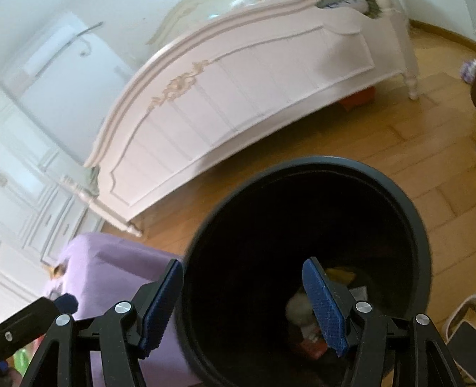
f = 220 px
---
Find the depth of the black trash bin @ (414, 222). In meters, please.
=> 0.137
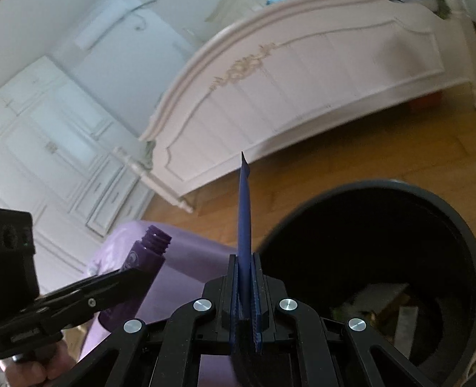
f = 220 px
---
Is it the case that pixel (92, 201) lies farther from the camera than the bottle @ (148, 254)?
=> Yes
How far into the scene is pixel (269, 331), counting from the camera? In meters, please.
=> 0.068
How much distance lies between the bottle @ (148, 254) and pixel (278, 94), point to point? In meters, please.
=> 0.838
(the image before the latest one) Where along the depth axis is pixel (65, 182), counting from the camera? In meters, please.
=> 1.077
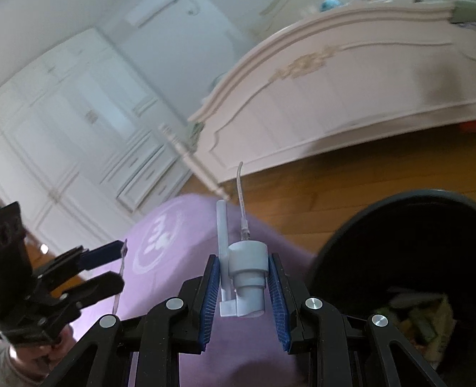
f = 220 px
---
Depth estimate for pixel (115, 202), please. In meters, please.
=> 2.100
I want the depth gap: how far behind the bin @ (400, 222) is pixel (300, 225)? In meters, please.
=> 0.729
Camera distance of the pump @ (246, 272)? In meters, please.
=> 0.116
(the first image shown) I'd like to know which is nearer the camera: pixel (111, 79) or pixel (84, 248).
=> pixel (84, 248)
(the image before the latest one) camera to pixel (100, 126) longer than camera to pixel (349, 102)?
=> Yes
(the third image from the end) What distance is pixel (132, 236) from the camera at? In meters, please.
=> 1.560
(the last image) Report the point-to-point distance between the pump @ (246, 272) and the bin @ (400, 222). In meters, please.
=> 0.246
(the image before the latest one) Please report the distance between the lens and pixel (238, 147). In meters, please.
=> 1.080
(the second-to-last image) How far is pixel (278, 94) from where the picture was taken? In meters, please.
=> 0.810
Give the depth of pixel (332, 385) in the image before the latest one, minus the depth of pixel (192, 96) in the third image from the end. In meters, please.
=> -0.788
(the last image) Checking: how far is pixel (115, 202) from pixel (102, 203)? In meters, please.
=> 0.147
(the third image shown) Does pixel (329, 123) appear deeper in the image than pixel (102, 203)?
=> No
